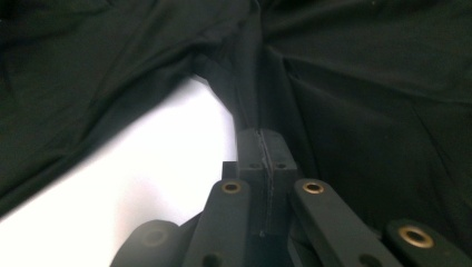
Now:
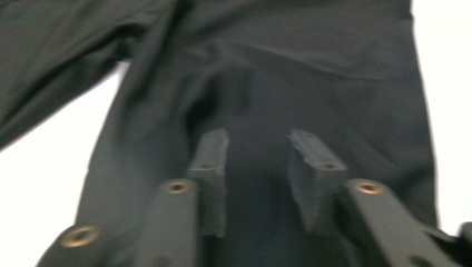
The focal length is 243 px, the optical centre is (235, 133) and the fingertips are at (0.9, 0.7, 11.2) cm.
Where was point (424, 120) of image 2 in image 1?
out of view
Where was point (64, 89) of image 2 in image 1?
[136, 105]
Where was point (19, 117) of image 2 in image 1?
[96, 130]
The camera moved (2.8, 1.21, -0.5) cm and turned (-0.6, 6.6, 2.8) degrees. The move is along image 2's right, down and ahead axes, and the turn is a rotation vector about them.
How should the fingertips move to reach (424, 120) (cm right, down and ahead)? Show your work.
Same point in image 1: out of view, so can't triangulate
Estimated depth ≈ 14.5 cm
Right of the camera = (x - centre x) * depth / focal length = (424 - 235) * 14.5 / 243 = 11.3 cm
Down from the camera = (y - centre y) * depth / focal length = (120 - 133) * 14.5 / 243 = -0.8 cm
Offset = (right, down, depth) - fingertips = (11.3, -0.8, 14.5) - (0.9, 0.7, 11.2) = (10.4, -1.5, 3.3) cm
Between the fingers? no
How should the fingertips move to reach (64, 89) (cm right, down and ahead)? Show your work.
Same point in image 1: (136, 105)
Lens distortion: small
With the camera's turn undone = (136, 105) rotated by (0.6, -6.6, -2.8) degrees = (100, 107)
Shift in x = 100 - 64 = 36 px
Pixels from centre = 100 - 235 = -135 px
Depth = (focal length * move right - pixels from centre * move ahead) / shift = (243 * 2.8 - (-135) * (-0.5)) / 36 = (680.4 - 67.5) / 36 = 612.9 / 36 = 17.0 cm
Right of the camera = (x - centre x) * depth / focal length = (64 - 235) * 17.0 / 243 = -12.0 cm
Down from the camera = (y - centre y) * depth / focal length = (89 - 133) * 17.0 / 243 = -3.1 cm
Offset = (right, down, depth) - fingertips = (-12.0, -3.1, 17.0) - (0.9, 0.7, 11.2) = (-12.9, -3.8, 5.8) cm
Between the fingers? no
